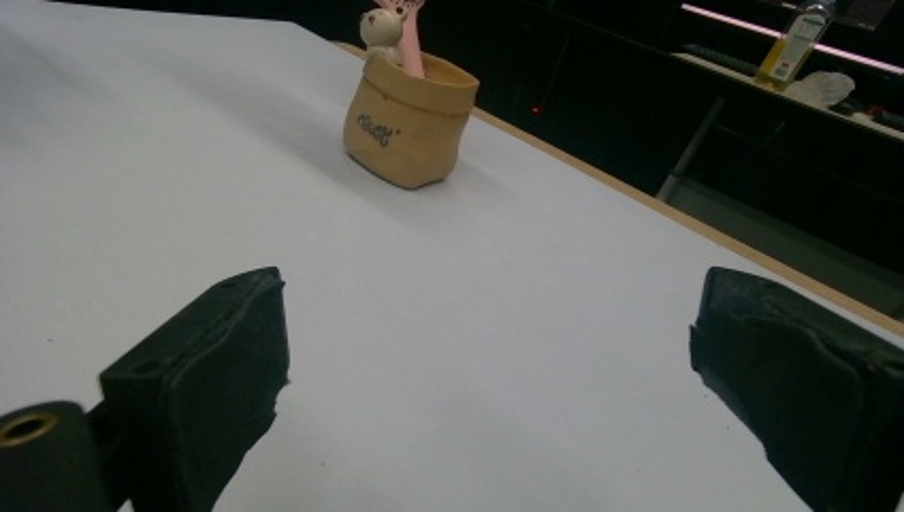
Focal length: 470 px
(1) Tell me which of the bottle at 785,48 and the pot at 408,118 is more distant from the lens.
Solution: the bottle
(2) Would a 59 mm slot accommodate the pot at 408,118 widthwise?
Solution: no
